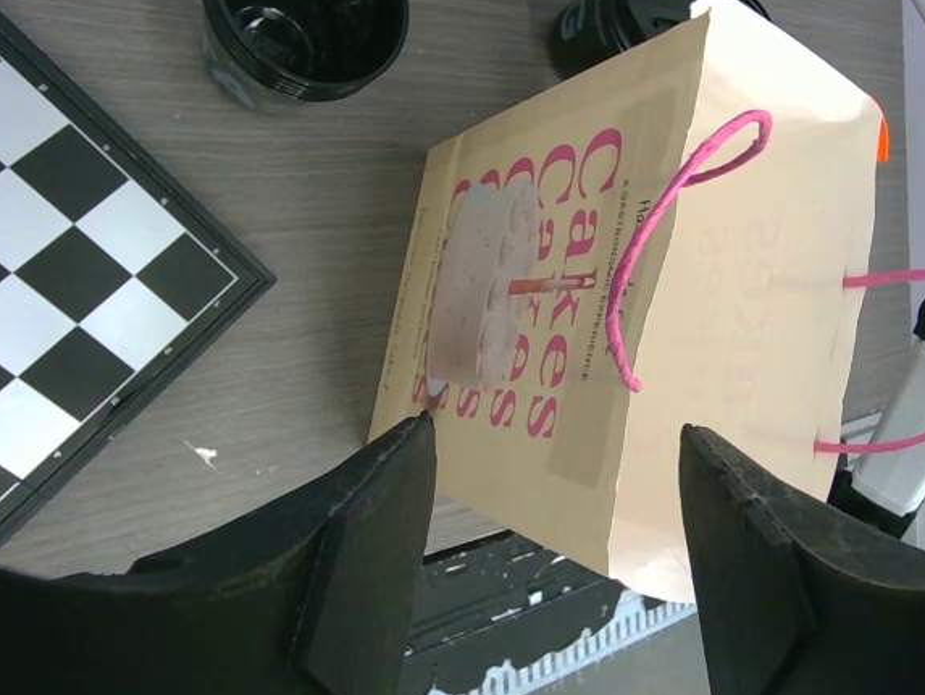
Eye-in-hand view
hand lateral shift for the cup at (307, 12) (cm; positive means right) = -14.2
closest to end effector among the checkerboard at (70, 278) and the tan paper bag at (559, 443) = tan paper bag
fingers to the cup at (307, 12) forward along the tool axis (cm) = 31.1
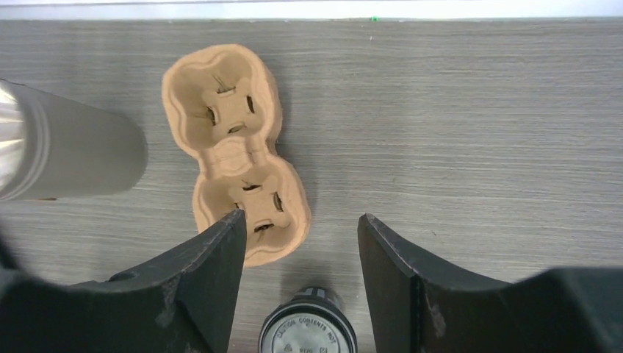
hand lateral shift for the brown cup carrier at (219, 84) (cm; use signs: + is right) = -9.1
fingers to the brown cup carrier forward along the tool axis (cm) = 21.5
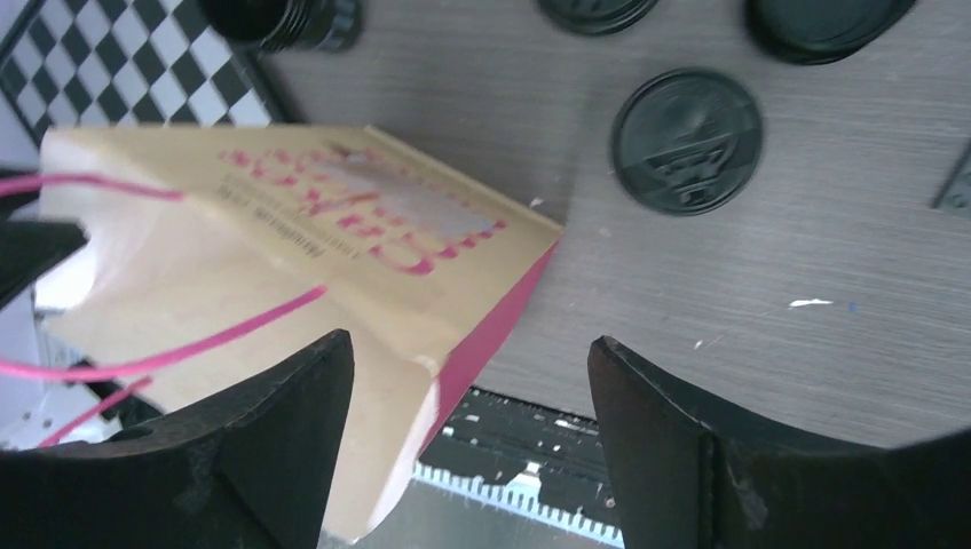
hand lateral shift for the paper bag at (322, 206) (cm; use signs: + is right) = -8.0
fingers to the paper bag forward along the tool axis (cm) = 11.8
